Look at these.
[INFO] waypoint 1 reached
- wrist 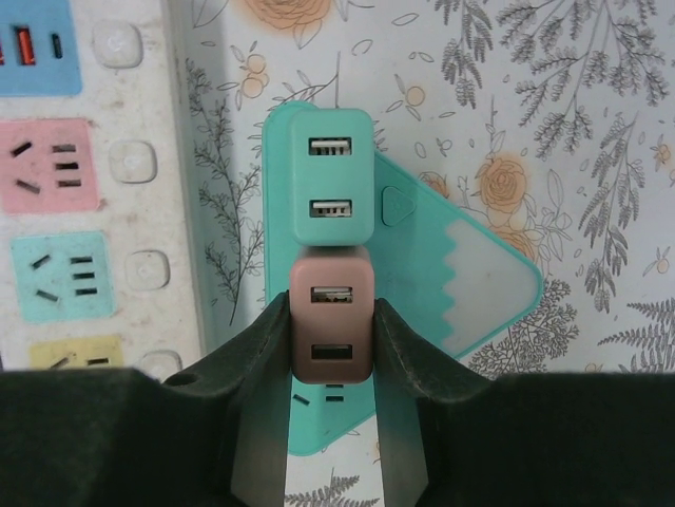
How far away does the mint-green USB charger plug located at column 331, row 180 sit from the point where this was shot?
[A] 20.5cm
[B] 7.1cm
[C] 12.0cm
[C] 12.0cm
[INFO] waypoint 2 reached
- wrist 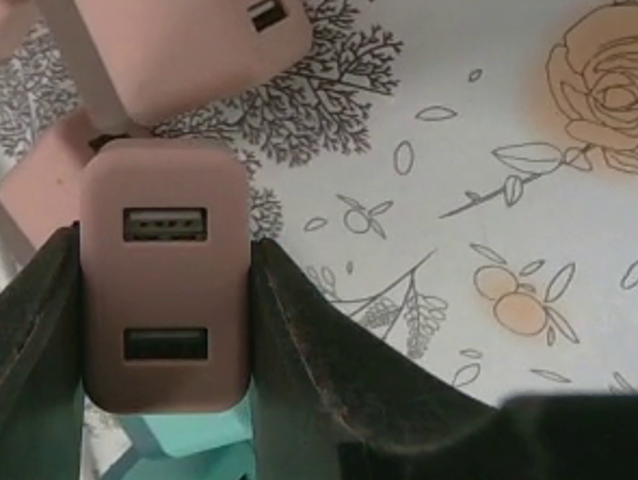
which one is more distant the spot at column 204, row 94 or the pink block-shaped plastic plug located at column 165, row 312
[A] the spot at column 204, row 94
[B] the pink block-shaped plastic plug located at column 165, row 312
[A] the spot at column 204, row 94
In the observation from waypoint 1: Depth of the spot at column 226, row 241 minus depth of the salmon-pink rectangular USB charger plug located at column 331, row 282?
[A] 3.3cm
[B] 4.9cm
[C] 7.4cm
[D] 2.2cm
[C] 7.4cm
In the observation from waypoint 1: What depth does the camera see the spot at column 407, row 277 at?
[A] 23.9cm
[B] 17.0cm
[B] 17.0cm
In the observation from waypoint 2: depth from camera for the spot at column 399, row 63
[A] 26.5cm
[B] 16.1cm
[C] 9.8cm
[B] 16.1cm
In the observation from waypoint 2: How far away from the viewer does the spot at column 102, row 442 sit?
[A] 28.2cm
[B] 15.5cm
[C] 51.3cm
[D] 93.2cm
[A] 28.2cm
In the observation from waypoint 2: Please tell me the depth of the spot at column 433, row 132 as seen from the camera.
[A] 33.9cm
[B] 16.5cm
[B] 16.5cm
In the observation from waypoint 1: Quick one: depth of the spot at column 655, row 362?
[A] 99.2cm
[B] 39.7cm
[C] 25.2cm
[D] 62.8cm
[C] 25.2cm
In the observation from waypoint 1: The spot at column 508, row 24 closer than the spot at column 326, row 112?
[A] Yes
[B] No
[B] No
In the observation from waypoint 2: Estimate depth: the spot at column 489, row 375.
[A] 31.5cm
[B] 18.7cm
[B] 18.7cm
